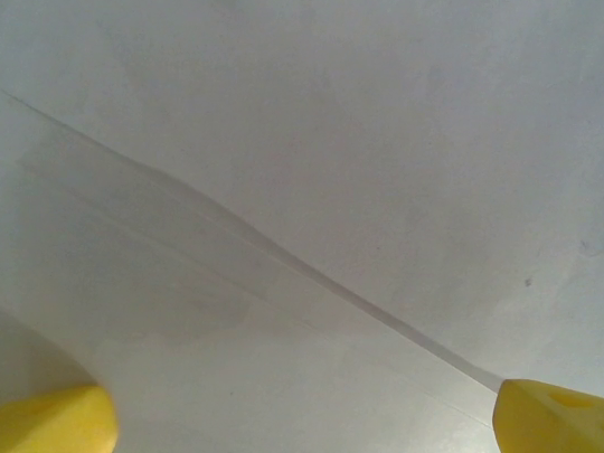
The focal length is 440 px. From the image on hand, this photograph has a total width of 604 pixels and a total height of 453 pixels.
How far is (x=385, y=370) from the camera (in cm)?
10.9

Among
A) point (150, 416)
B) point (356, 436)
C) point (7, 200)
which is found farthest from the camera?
point (356, 436)

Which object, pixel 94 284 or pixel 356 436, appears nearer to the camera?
pixel 94 284

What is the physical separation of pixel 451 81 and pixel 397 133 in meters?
0.01

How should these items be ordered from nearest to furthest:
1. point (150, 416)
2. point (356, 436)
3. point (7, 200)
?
1. point (7, 200)
2. point (150, 416)
3. point (356, 436)

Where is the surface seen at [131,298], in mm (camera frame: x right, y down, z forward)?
(-33, 14, 83)

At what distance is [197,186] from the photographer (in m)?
0.08

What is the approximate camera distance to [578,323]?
0.418 feet

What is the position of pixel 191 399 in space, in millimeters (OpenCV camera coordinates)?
(-24, 38, 94)

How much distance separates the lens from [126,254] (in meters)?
0.08

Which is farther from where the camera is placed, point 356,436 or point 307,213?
point 356,436

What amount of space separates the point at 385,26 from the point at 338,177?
0.097ft

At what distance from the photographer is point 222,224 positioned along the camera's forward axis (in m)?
0.09

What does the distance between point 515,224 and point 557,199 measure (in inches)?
0.52

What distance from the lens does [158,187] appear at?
0.259ft

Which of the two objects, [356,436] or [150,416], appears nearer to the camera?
[150,416]

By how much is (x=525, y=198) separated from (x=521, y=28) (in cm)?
3.8

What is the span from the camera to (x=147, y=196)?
0.08 meters

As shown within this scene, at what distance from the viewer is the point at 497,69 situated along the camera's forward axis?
0.309 ft

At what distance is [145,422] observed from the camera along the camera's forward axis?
0.09 metres

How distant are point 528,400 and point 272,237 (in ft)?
0.19

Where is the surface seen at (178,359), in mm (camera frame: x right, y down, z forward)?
(-26, 28, 90)

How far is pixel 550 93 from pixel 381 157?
0.04m
